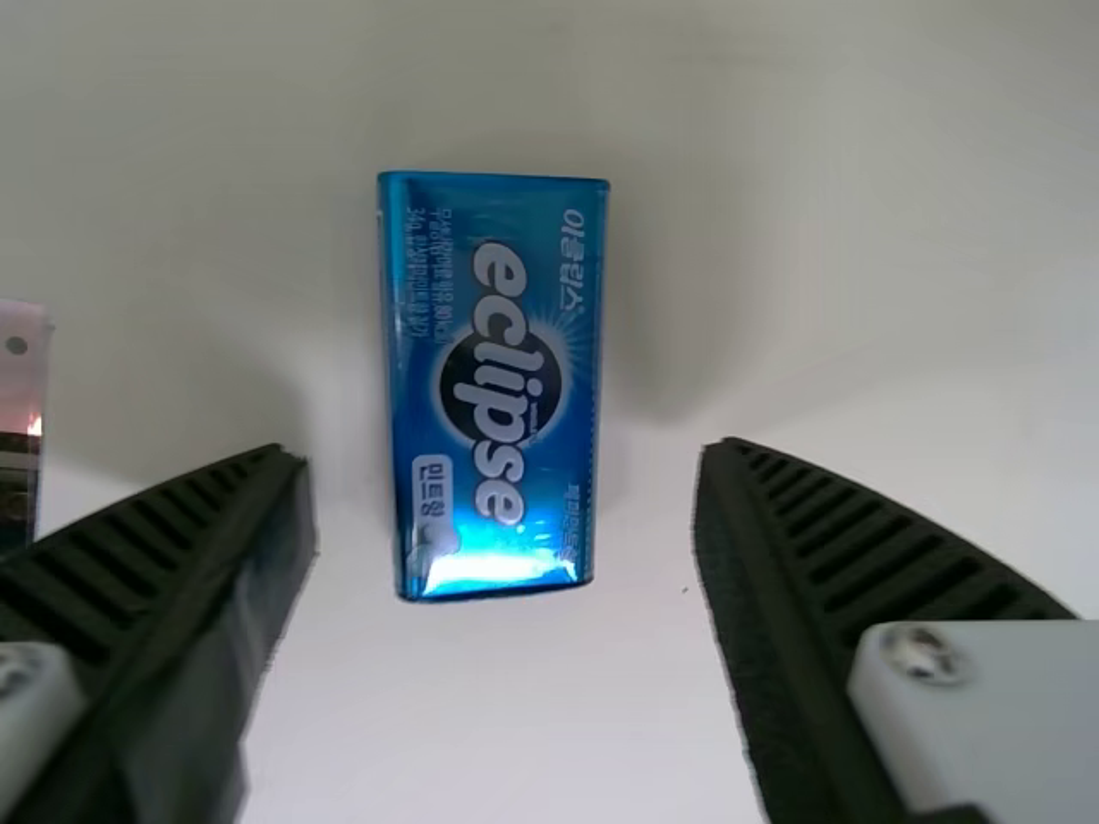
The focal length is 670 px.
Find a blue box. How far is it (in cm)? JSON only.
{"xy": [490, 256], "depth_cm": 10.6}
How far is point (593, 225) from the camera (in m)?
0.109
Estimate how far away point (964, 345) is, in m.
0.146
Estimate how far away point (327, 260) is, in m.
0.116
